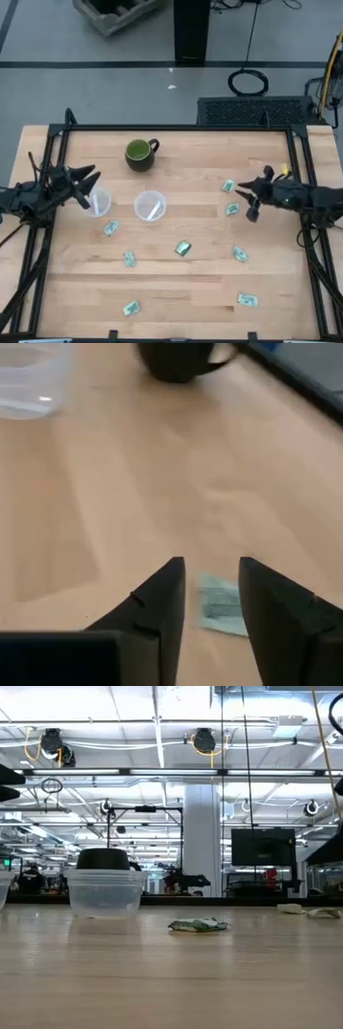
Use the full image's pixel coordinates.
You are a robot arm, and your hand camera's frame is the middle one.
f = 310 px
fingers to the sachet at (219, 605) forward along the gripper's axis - 6 centimeters
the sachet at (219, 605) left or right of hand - right
